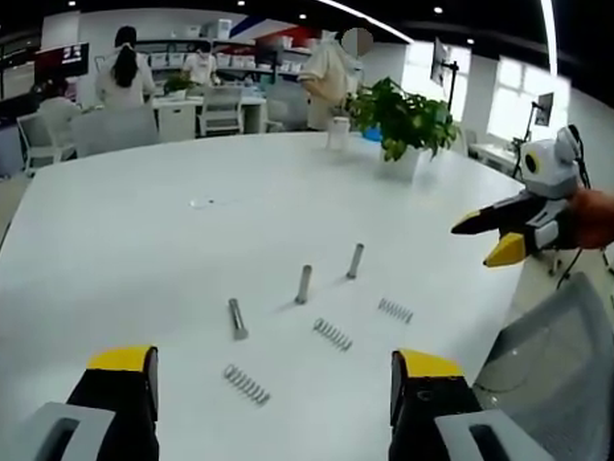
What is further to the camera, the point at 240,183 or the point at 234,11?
the point at 234,11

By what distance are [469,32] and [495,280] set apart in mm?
5499

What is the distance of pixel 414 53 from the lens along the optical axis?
511.6 centimetres

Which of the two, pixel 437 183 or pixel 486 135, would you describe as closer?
pixel 437 183

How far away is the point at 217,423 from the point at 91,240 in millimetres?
399

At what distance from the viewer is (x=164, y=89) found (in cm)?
298.9

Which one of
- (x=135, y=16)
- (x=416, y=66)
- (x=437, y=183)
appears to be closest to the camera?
(x=437, y=183)

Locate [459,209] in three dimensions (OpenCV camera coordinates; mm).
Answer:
(482, -61, 785)

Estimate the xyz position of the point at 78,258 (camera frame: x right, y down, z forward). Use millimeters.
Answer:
(-378, 51, 351)

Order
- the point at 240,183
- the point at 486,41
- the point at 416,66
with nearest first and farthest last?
the point at 240,183
the point at 486,41
the point at 416,66

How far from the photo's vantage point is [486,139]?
4552 mm

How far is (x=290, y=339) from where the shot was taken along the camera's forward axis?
31.5 centimetres

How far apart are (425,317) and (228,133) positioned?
10.074 ft

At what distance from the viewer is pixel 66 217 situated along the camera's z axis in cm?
44.2

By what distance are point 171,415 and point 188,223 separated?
0.373m

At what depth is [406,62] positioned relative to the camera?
5343 mm

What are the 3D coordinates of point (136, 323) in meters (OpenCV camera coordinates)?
(-0.206, 0.117, 0.284)

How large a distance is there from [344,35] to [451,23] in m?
4.328

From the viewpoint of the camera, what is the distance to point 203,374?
0.252m

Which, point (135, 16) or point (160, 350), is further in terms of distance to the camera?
point (135, 16)

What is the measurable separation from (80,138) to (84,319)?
1023 mm

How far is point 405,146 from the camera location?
86.0 cm

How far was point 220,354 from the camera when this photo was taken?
0.279 metres
